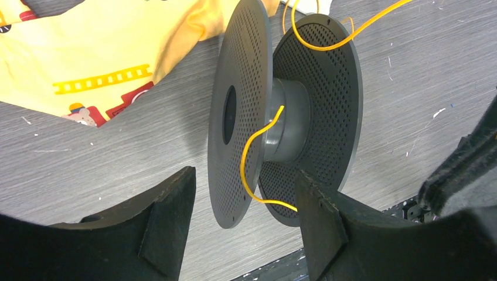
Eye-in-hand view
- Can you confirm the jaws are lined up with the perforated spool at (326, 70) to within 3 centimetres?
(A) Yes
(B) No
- B
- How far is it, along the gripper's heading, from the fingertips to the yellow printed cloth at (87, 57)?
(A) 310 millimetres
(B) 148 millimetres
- B
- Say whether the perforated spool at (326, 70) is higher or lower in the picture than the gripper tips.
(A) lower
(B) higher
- B
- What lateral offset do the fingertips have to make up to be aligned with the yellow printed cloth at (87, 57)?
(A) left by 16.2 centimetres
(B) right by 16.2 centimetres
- A
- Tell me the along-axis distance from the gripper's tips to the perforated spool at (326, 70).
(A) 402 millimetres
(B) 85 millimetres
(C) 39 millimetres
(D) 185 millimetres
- B
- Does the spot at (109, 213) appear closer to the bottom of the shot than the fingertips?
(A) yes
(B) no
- A
